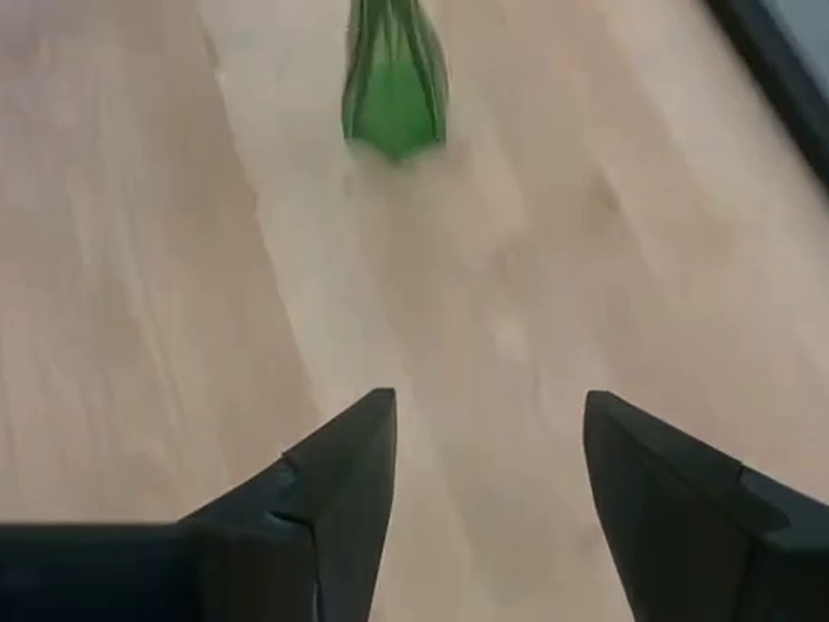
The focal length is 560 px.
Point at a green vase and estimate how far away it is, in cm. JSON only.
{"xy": [394, 87], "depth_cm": 27.8}
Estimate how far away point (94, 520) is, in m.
0.263
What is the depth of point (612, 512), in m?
0.092
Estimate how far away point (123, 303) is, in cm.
29.2
